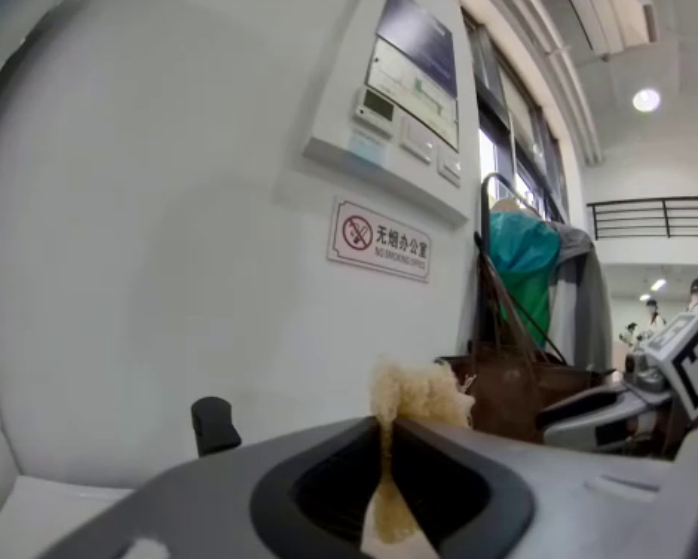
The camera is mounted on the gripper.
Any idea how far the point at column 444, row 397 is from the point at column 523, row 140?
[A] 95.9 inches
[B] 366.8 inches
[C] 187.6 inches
[A]
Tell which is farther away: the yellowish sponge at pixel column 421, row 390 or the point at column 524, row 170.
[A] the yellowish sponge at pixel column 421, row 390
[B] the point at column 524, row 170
[B]
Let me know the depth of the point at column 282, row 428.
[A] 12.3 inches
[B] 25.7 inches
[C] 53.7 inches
[A]
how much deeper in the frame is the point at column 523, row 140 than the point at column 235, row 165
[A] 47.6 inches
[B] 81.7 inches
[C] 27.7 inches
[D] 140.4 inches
[A]
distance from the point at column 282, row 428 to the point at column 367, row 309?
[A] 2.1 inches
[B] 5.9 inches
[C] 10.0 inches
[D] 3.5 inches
[C]
